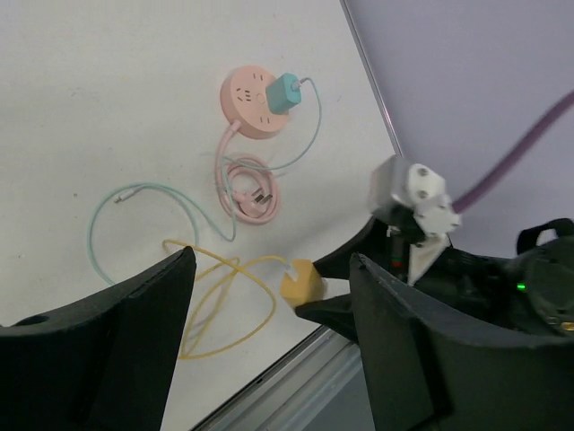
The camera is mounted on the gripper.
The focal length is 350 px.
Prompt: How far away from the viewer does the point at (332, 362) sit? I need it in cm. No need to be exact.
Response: 53 cm

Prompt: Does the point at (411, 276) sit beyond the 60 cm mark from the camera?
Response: nope

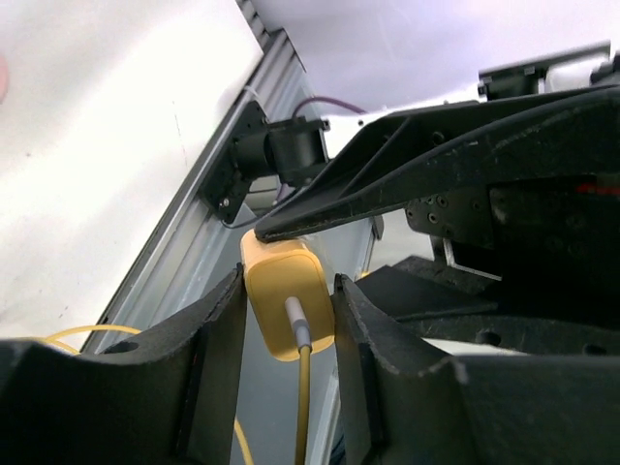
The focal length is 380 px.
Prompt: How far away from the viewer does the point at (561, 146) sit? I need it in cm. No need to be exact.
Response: 10 cm

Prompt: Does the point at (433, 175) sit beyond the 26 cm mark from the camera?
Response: nope

